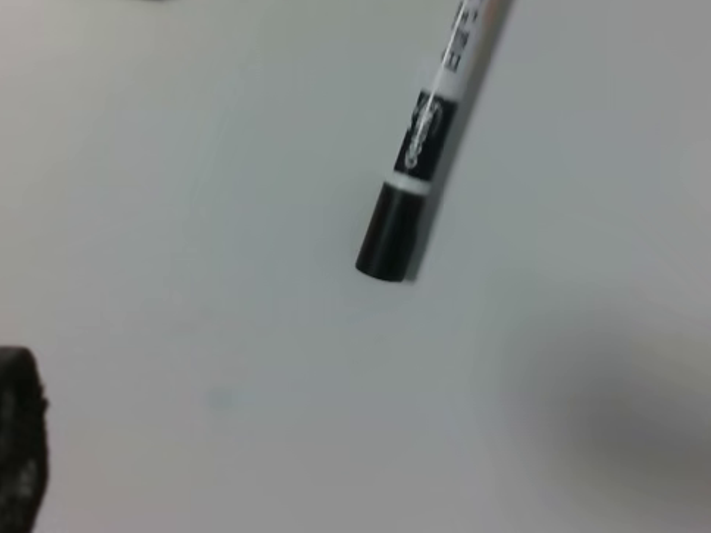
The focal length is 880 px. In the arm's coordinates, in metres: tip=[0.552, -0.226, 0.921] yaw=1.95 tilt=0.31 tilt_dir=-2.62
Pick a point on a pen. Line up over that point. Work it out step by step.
Pen: at (384, 260)
Going straight down, the gripper lands at: (384, 238)
Offset right in the picture ≈ 0.000 m
Offset up in the picture ≈ -0.008 m
Picture right, in the arm's axes = (cos(yaw), sin(yaw)) = (cos(1.95), sin(1.95)) = (-0.370, 0.929)
Picture up, in the arm's axes = (-sin(yaw), cos(yaw)) = (-0.929, -0.370)
Move = offset right × picture right + offset up × picture up = 0.000 × (-0.370, 0.929) + (-0.008) × (-0.929, -0.370) = (0.007, 0.003) m
Goal = tip + move = (0.552, -0.226) + (0.007, 0.003) = (0.559, -0.223) m
Distance to move = √(0.007² + 0.003²) = 0.008 m
Lined up to begin with (within 0.02 m)? 0.008 < 0.02, so yes
